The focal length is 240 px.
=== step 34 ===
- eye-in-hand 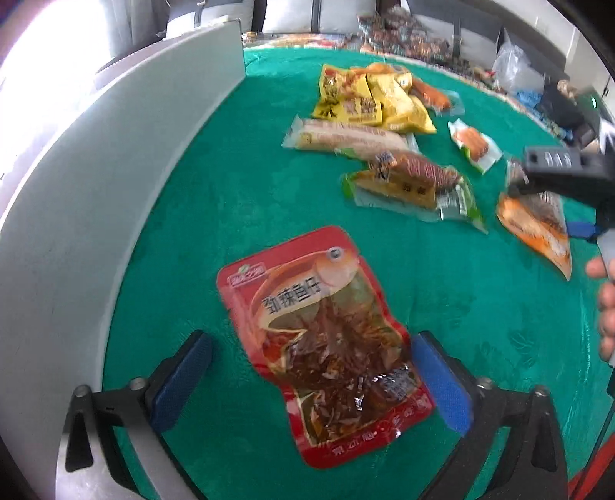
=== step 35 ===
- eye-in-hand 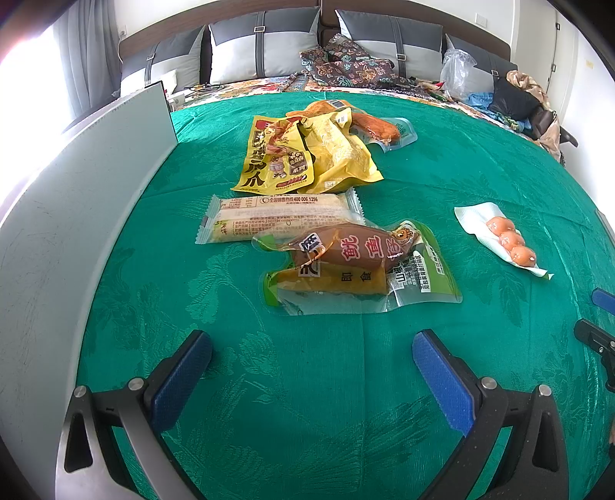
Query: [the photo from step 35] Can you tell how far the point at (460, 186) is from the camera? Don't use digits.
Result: twenty centimetres
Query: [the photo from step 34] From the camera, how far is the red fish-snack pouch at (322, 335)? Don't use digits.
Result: eleven centimetres
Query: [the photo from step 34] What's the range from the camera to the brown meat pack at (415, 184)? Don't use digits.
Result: fifteen centimetres
